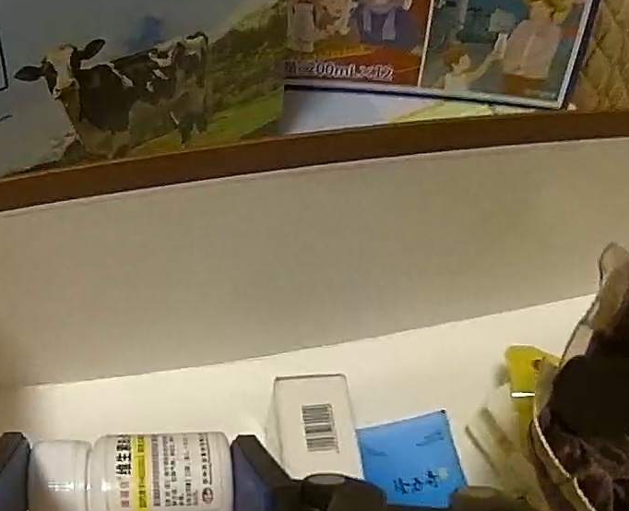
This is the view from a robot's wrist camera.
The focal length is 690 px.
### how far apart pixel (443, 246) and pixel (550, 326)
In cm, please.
9.0

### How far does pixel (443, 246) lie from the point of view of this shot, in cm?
26.7

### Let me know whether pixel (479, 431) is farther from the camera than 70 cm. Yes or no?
No.

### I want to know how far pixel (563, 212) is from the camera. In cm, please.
27.1

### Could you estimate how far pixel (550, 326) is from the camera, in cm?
31.8

